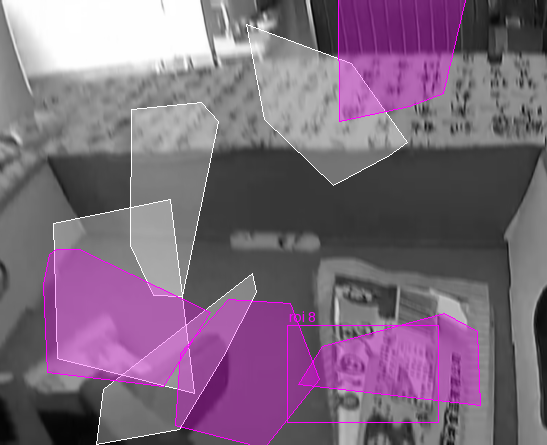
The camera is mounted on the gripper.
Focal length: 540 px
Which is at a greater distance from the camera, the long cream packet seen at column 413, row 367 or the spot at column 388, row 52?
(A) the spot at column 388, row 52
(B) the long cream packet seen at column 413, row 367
(A)
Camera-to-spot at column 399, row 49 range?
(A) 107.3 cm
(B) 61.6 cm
(A)
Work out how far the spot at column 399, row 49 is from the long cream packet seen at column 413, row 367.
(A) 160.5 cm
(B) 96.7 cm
(B)
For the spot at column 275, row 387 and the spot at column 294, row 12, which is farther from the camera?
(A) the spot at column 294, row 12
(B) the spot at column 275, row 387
(A)
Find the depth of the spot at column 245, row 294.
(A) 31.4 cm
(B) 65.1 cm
(A)
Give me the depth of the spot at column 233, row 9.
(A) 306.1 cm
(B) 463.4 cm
(A)
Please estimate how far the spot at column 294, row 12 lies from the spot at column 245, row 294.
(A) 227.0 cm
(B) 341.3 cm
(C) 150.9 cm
(B)
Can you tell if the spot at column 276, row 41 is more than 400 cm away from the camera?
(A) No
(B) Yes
(A)
